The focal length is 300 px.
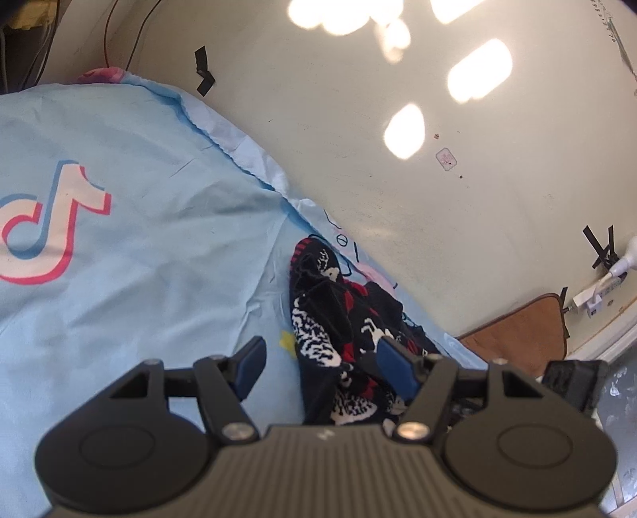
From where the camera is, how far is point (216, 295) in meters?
0.205

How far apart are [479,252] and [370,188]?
0.786 ft

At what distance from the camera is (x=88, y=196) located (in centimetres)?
15.2

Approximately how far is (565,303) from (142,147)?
0.849 meters

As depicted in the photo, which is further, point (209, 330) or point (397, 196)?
point (397, 196)

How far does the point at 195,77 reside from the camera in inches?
13.66

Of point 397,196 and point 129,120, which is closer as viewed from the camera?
point 129,120

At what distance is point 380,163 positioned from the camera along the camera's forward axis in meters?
0.423

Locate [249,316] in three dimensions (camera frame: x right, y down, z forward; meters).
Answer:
(-0.057, 0.032, 0.218)

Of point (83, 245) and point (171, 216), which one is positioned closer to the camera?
point (83, 245)

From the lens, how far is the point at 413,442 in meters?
0.056

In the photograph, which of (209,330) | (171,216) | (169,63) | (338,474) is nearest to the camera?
(338,474)

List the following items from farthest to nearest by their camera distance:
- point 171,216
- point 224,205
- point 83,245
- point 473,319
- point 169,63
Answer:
point 473,319 > point 169,63 > point 224,205 > point 171,216 > point 83,245

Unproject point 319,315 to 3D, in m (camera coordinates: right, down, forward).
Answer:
(-0.004, 0.032, 0.232)

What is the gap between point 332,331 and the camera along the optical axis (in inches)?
9.11

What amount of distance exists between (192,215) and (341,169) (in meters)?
0.268

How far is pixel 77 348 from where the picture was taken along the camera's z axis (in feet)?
0.348

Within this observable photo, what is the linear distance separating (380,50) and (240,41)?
20.2cm

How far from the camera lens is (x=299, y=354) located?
220 mm

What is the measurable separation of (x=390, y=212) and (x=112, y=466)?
0.475 metres

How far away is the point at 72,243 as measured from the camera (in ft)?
0.424

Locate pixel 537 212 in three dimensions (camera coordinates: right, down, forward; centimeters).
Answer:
(39.2, -11.4, 43.7)

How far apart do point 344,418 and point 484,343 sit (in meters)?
0.525
